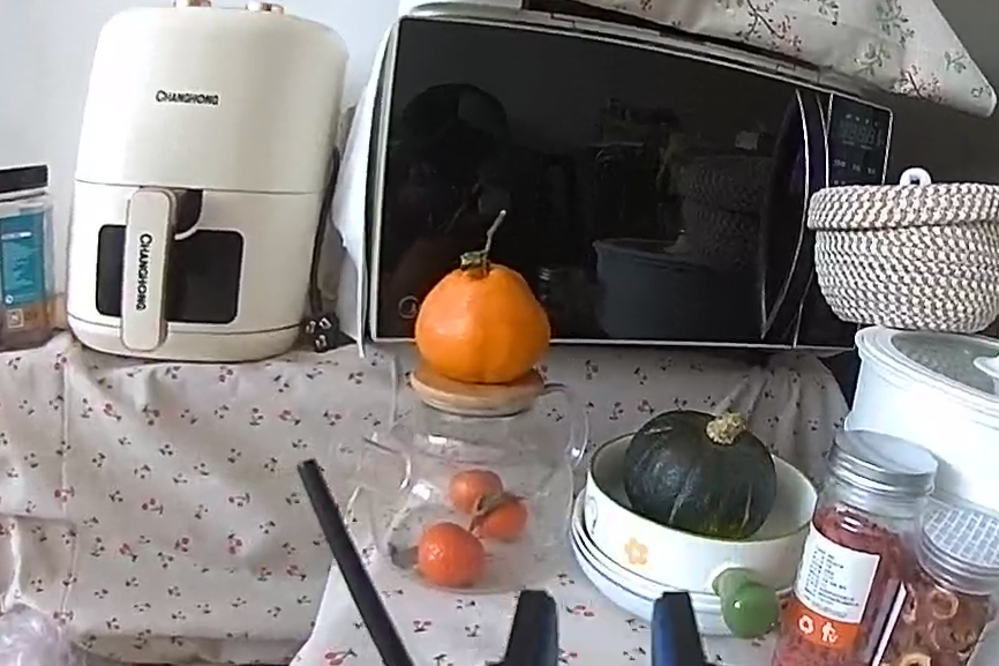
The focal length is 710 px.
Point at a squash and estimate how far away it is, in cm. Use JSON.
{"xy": [697, 472], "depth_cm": 41.5}
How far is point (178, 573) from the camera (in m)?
0.499
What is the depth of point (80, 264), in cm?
45.3
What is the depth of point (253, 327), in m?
0.520
